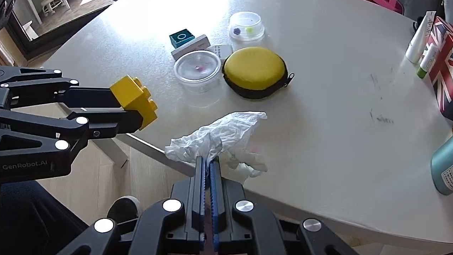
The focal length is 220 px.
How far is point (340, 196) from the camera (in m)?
0.170
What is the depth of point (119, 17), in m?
0.466
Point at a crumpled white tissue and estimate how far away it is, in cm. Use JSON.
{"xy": [223, 137], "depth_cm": 13.0}
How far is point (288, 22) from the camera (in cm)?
35.3
